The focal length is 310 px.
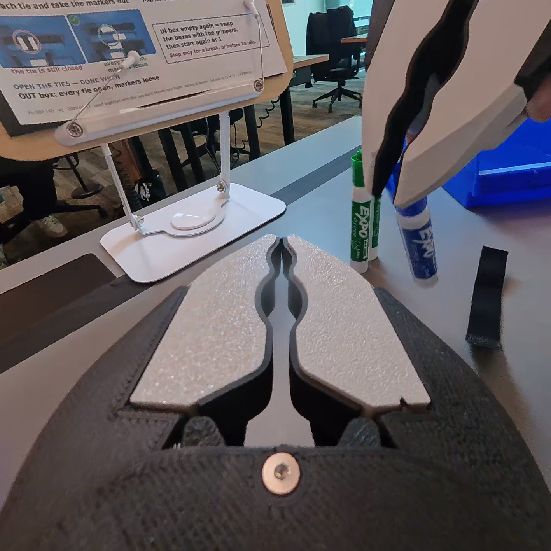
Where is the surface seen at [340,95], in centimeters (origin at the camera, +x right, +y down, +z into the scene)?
(86.5, -239.5, 399.4)

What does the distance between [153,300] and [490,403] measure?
0.311m

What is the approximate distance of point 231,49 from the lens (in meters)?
0.329

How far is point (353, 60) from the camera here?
3469mm

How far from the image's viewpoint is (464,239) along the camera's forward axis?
0.334 m

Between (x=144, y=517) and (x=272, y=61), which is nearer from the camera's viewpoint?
(x=144, y=517)

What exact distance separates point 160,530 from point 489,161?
0.595m

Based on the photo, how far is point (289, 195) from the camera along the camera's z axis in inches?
18.58

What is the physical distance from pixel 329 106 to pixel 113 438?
15.193 ft

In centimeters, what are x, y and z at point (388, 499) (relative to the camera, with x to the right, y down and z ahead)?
(1.7, 3.3, 4.9)

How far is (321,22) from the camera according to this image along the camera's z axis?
3.184 meters

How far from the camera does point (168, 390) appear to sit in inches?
2.69

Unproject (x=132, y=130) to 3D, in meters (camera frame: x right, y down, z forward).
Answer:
(-0.138, -0.142, 0.300)

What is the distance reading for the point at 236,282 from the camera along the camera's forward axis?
0.098 meters

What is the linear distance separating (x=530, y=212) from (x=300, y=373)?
42.1 cm

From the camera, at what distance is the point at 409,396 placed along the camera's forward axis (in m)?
0.067

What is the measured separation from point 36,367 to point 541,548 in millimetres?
339

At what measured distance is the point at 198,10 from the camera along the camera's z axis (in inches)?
12.02

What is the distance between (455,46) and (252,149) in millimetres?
696

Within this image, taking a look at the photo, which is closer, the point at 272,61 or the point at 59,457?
the point at 59,457
